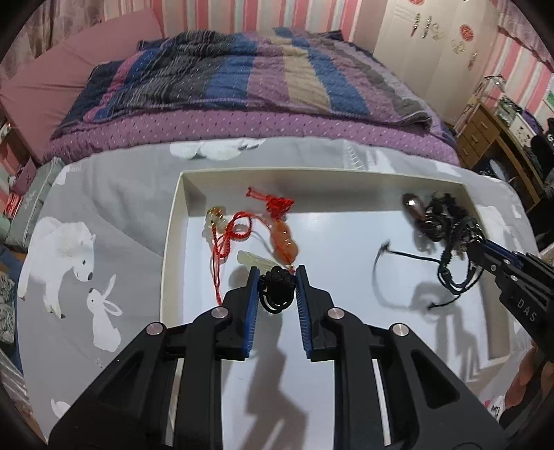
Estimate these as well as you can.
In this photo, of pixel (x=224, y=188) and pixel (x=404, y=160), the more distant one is pixel (x=404, y=160).
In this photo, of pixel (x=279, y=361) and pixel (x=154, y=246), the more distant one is pixel (x=154, y=246).
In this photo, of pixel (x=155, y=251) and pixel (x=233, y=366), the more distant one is pixel (x=155, y=251).
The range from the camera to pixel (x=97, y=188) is 17 cm.
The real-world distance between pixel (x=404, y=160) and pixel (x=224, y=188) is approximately 24 cm.
